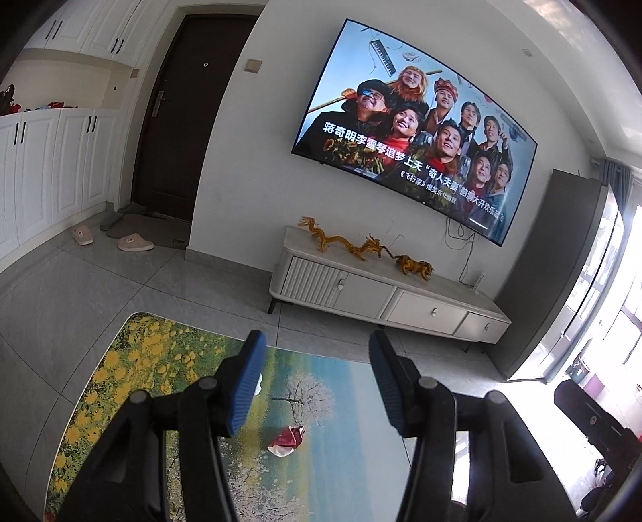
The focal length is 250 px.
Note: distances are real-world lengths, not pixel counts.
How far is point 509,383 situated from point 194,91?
11.440 feet

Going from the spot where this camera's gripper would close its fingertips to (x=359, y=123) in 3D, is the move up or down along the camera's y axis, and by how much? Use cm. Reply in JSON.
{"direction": "up", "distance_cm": 77.6}

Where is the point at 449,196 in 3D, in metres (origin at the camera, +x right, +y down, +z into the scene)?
(0.780, -0.433, 1.264)

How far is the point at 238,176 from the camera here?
124.9 centimetres

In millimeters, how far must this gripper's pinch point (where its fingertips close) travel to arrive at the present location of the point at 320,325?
1288

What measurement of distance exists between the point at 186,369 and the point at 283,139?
1171 mm

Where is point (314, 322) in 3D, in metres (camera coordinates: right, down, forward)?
(-0.019, 0.298, 1.384)

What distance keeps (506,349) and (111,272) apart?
281.3cm

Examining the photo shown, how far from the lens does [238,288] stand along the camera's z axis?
4.623 feet

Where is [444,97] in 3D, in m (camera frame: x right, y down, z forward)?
(0.714, -0.968, 0.995)

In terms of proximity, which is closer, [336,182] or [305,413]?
[305,413]

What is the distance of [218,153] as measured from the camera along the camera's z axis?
1.188 metres

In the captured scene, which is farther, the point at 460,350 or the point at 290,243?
the point at 460,350

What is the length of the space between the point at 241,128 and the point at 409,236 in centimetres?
116.3

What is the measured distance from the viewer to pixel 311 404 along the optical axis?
40.4 centimetres

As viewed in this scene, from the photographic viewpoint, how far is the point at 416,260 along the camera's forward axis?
152.0 centimetres

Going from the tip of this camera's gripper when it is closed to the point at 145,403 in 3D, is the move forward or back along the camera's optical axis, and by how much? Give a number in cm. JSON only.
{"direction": "back", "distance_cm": 6.9}

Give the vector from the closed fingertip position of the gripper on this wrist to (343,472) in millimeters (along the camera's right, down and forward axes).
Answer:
(41, 287, 162)

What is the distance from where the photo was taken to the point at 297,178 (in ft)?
4.113

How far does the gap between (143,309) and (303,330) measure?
33.39 inches

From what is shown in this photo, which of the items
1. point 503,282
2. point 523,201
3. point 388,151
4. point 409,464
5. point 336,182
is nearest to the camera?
point 409,464

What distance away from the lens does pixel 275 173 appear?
1.242m

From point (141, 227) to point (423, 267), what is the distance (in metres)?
2.074

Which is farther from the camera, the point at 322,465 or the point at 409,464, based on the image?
the point at 409,464

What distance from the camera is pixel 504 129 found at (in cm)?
105.5

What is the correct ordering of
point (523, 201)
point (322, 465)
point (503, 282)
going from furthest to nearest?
point (503, 282), point (523, 201), point (322, 465)

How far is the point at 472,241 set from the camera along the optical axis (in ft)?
4.871
